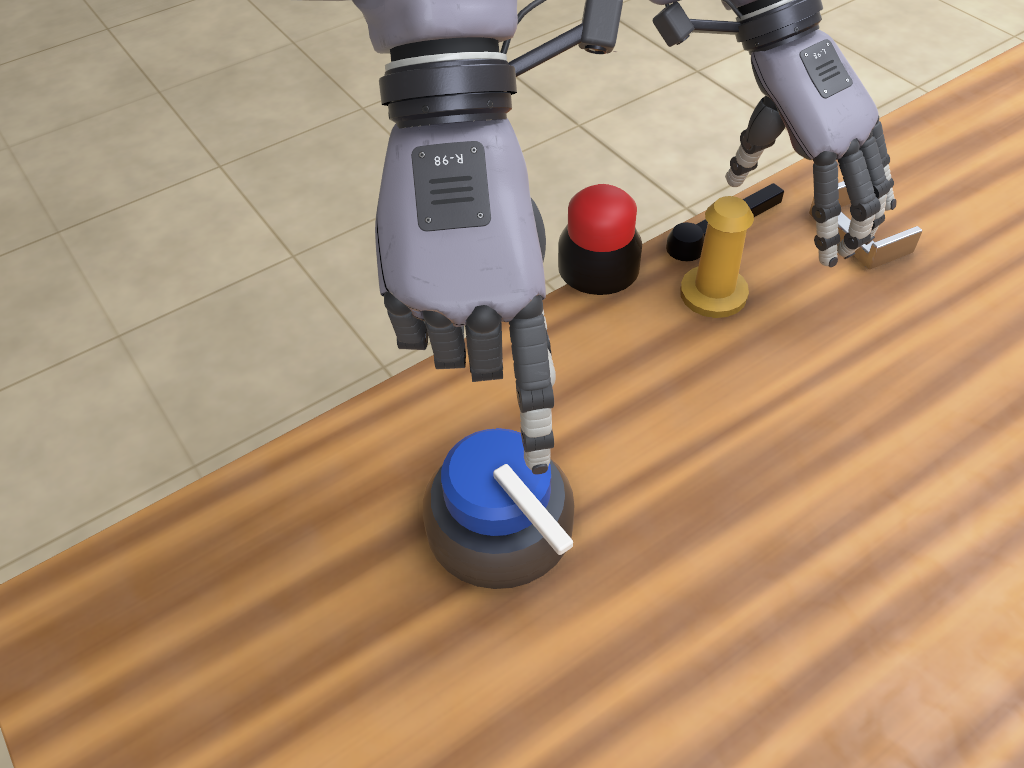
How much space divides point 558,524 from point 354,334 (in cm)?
133.7

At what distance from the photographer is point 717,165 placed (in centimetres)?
217.4

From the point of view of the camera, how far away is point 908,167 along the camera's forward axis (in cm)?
92.5

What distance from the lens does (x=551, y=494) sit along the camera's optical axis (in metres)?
0.646

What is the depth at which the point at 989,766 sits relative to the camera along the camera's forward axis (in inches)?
22.00

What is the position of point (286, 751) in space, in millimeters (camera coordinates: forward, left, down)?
(576, 143, 233)

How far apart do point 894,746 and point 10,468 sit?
1603 mm

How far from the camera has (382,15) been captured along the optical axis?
1.358 ft

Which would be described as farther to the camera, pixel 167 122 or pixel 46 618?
pixel 167 122

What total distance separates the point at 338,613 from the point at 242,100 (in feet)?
6.795

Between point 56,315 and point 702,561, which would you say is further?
point 56,315

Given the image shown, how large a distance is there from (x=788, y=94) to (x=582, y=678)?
1.475 feet

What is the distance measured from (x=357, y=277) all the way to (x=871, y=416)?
140.7cm

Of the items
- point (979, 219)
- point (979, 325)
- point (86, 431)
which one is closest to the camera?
point (979, 325)

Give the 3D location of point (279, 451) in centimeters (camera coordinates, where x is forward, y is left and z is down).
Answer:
(72.3, 18.5, 5.4)

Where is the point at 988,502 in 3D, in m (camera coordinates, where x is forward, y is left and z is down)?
(0.676, -0.354, 0.088)

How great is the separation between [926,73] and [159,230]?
1978 millimetres

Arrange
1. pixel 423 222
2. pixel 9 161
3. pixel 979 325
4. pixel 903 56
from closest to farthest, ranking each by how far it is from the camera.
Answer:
pixel 423 222 → pixel 979 325 → pixel 9 161 → pixel 903 56

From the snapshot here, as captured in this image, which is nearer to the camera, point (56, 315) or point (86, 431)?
point (86, 431)

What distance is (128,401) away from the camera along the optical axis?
1.764 metres

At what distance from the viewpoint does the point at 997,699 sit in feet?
1.917

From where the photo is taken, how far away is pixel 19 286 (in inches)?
77.79

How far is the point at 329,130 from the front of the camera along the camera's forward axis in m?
2.305
